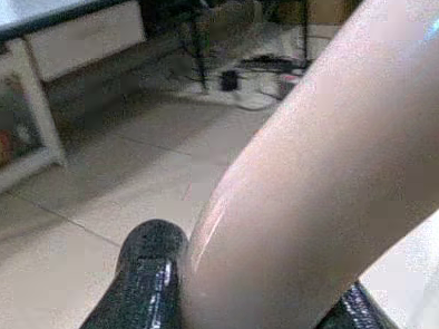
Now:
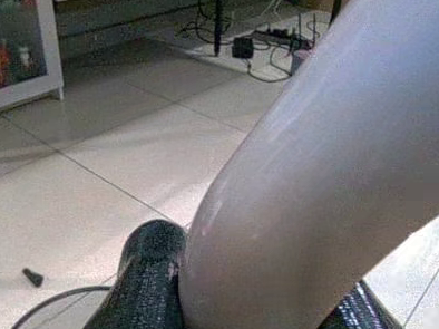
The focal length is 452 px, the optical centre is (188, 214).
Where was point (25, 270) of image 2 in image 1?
out of view
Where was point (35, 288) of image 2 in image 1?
out of view
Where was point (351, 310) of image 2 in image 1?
on the gripper
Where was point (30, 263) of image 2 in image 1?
out of view
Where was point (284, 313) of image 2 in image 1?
on the gripper
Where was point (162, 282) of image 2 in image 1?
on the gripper
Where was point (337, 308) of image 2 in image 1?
on the gripper
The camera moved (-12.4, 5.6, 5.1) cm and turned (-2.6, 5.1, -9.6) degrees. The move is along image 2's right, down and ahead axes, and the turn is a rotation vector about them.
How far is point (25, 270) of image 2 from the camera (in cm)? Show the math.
Same point in image 1: out of view, so can't triangulate
Depth by eye ≈ 94.5 cm
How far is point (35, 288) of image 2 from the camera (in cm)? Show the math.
Same point in image 1: out of view, so can't triangulate
Depth by eye ≈ 90.9 cm
